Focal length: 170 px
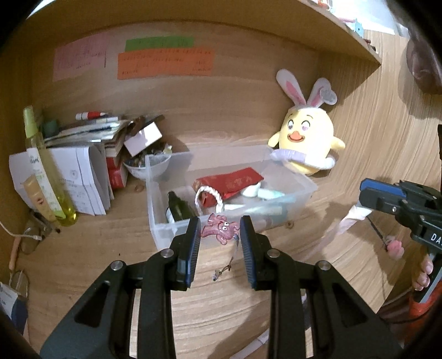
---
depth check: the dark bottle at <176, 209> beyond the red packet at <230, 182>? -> No.
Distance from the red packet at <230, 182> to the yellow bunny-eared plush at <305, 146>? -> Approx. 0.194 meters.
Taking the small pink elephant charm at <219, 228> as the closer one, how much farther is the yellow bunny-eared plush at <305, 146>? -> Approx. 0.221 meters.
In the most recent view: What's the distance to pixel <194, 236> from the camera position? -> Approx. 0.095 meters.
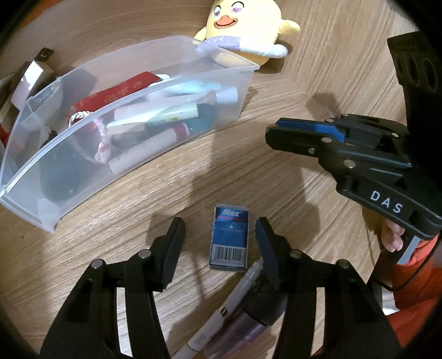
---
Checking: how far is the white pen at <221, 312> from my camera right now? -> Approx. 0.087 meters.
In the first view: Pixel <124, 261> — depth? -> Approx. 0.190 meters.
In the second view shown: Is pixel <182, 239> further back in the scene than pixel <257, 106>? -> No.
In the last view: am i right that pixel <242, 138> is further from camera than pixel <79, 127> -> Yes.
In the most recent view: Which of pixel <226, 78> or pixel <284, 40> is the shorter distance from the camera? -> Pixel <226, 78>.
